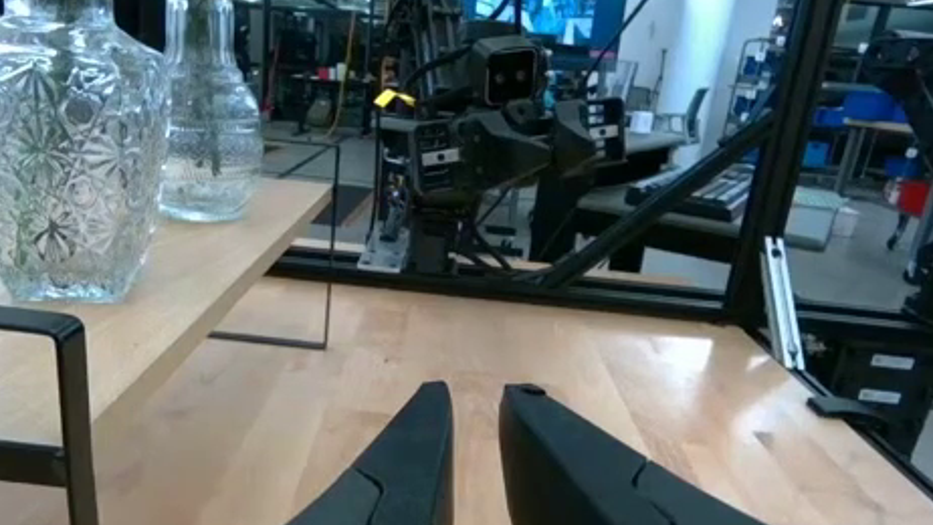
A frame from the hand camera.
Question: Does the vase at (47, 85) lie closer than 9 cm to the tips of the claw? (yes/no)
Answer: No

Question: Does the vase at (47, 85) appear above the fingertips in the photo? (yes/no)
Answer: Yes

